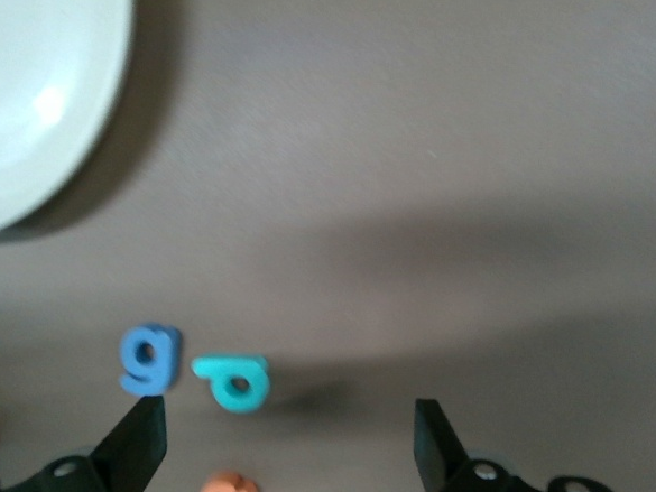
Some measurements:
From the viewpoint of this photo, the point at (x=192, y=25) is 0.180 m away.
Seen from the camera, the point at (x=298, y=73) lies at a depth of 0.179 m.
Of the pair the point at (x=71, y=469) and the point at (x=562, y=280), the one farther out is the point at (x=562, y=280).
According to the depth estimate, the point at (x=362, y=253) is 0.186 m from the camera.
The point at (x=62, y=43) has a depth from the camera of 0.183 m.
